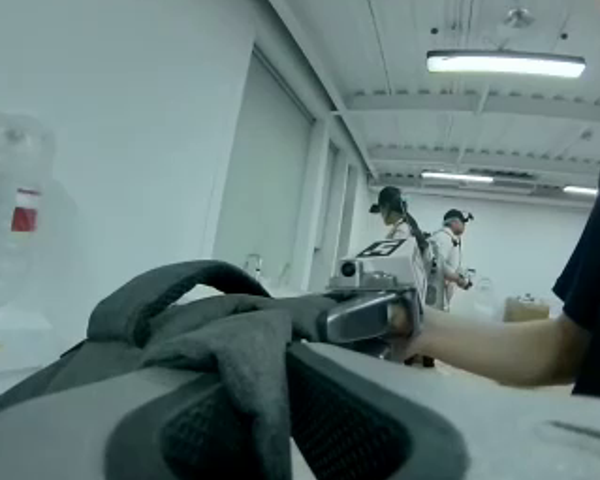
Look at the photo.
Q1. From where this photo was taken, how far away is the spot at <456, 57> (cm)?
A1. 163.1

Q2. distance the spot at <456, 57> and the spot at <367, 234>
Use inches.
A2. 133.8

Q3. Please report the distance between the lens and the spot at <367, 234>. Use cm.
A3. 482.5

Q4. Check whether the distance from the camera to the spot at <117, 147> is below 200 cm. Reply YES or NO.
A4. YES.

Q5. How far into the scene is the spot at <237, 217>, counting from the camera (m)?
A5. 2.058

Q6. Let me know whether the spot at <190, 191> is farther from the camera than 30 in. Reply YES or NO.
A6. YES.

